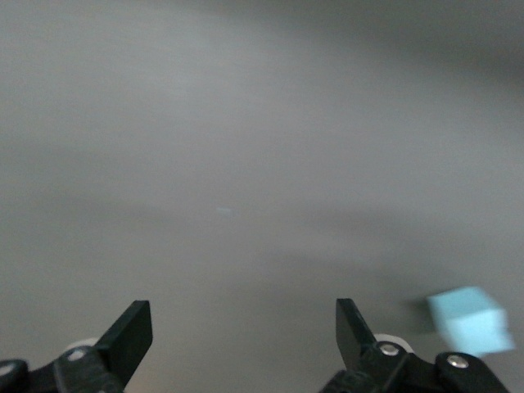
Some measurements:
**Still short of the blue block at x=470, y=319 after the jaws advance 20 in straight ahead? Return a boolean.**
false

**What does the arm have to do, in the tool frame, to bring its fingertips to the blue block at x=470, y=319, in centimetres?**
The gripper should go 27.6 cm to the right, 11.3 cm down and 23.3 cm forward.

